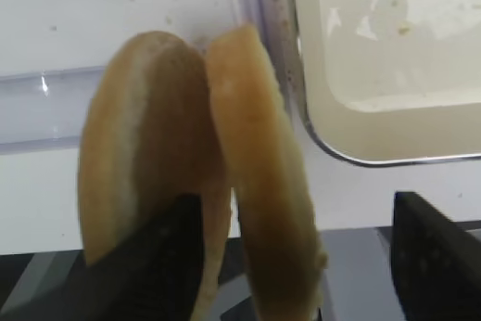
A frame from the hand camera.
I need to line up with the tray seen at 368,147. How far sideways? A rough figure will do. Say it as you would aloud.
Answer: Three centimetres to the right
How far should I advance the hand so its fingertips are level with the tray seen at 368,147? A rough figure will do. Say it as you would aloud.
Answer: Six centimetres
